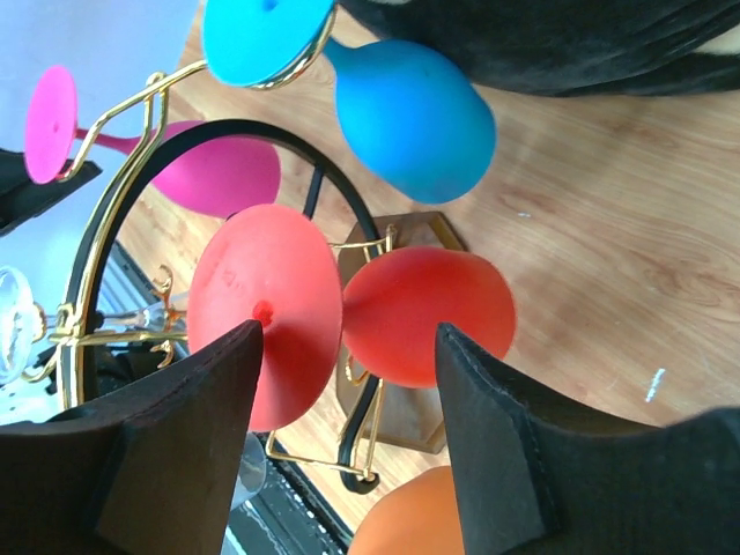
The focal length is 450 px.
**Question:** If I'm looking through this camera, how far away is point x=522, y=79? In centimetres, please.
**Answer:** about 27.0 cm

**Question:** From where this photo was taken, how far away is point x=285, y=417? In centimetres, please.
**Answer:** about 14.4 cm

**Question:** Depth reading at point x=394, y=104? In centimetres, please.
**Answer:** about 23.0 cm

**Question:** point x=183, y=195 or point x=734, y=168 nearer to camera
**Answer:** point x=734, y=168

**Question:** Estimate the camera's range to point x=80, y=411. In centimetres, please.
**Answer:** about 7.7 cm

